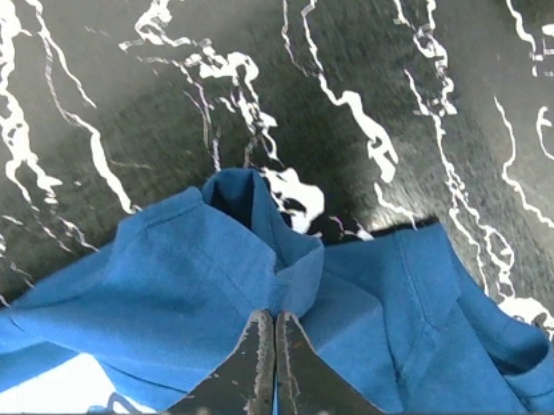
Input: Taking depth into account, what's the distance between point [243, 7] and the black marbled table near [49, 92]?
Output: 12.1 centimeters
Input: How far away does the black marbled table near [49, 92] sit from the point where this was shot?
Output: 30.6 centimeters
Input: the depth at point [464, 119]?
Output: 28.1 centimeters
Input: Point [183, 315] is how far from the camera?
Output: 27.1 centimeters
